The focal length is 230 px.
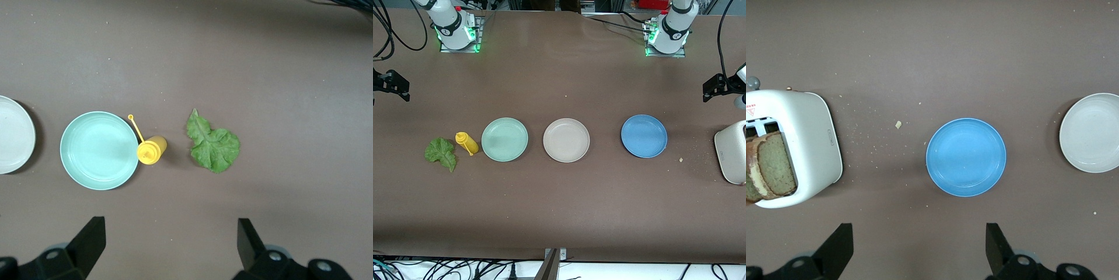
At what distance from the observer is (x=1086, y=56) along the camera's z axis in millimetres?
549

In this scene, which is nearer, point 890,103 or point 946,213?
point 890,103

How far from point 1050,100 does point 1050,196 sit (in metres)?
0.251

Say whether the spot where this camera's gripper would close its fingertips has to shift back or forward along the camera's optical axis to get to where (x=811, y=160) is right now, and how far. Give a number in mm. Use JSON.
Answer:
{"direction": "forward", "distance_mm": 268}

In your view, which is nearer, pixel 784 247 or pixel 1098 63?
pixel 1098 63

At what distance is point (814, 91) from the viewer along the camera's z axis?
0.551 meters

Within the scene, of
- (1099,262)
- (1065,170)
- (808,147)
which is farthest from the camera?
(1099,262)

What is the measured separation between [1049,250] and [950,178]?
1.138 feet

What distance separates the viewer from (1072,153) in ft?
1.862

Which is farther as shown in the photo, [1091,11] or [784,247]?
[784,247]

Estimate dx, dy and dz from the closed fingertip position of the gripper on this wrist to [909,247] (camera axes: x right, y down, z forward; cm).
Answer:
(-5.9, 22.5, 45.0)

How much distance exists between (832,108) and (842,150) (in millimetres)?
109

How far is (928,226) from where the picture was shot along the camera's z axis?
0.606 meters

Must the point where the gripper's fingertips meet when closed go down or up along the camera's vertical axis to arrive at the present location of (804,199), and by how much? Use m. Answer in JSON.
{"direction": "down", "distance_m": 0.048}

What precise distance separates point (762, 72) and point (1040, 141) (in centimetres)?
70.8

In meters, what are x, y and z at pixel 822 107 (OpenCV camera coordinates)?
(-0.260, -0.082, 0.522)

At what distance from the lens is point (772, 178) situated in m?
0.371

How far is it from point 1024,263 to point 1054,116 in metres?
0.549

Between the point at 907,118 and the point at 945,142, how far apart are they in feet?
0.369

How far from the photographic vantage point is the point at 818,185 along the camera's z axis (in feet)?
1.490

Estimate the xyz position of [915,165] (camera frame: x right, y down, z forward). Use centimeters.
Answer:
(-4.7, 5.9, 58.2)

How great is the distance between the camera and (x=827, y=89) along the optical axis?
1.809 feet

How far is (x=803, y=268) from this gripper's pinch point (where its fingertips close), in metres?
0.081

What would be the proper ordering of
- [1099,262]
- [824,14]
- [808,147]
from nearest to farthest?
[808,147] < [824,14] < [1099,262]

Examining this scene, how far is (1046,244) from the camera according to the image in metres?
0.618

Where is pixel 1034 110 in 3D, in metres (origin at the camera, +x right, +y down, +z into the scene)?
(0.253, -0.079, 0.566)

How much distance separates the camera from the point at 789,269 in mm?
100
